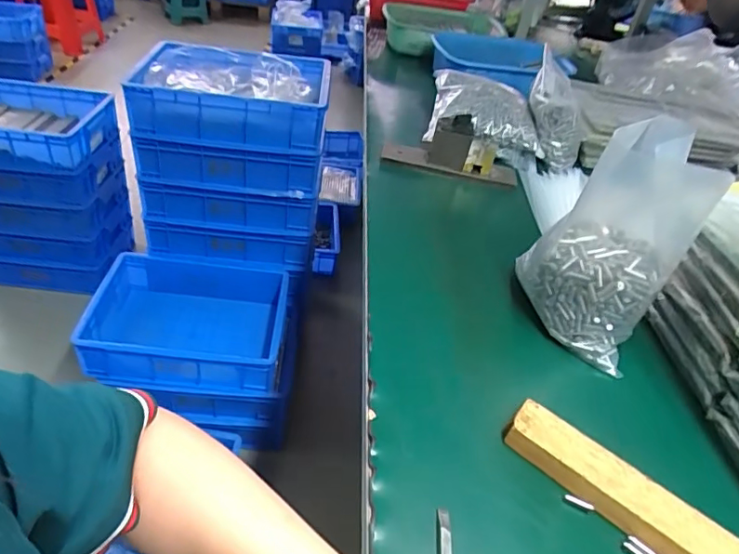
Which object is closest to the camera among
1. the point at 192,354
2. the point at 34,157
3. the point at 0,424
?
the point at 0,424

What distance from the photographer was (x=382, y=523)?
37.6 cm

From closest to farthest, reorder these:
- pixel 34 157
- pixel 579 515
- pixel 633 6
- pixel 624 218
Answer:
pixel 579 515 < pixel 624 218 < pixel 34 157 < pixel 633 6

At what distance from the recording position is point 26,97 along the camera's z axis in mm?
1399

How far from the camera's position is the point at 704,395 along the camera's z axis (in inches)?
20.61

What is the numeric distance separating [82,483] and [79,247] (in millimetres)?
1357

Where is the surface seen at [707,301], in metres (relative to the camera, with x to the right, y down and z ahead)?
(0.320, 0.023, 0.527)

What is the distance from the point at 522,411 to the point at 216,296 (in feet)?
3.182

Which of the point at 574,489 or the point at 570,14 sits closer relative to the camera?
the point at 574,489

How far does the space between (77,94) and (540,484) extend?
58.86 inches

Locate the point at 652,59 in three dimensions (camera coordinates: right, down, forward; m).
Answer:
(0.619, -0.480, 1.212)

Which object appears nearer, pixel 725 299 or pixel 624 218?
pixel 725 299

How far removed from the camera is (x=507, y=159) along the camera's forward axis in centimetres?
86.1

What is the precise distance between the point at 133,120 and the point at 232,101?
215mm

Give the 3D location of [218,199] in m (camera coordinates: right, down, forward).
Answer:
(-0.338, -0.174, 1.158)

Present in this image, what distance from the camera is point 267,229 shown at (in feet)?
3.961

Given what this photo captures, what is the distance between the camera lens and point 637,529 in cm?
40.1

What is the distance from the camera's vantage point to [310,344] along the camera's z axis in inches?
59.32

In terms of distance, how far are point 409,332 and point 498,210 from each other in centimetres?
33.9

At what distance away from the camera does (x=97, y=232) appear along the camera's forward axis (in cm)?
140.4

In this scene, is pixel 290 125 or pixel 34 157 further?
pixel 34 157

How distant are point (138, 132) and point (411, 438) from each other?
919 mm

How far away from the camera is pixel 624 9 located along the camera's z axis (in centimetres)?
142.5
